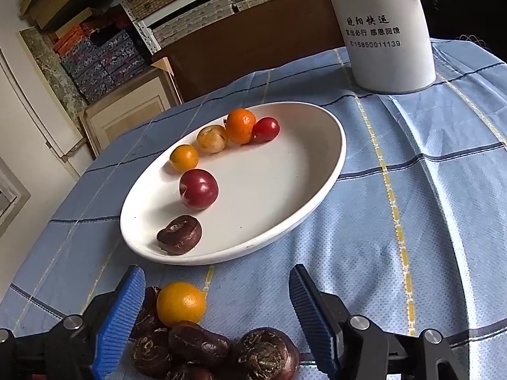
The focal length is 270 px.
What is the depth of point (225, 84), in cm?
114.7
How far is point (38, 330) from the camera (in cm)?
26.8
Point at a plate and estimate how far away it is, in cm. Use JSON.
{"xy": [271, 185], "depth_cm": 26.7}
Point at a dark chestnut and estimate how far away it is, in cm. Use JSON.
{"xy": [266, 357], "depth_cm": 12.7}
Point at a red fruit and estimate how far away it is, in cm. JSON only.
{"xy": [197, 185], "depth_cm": 26.3}
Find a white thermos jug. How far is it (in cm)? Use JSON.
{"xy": [388, 66], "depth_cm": 27.4}
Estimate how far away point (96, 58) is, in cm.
126.4
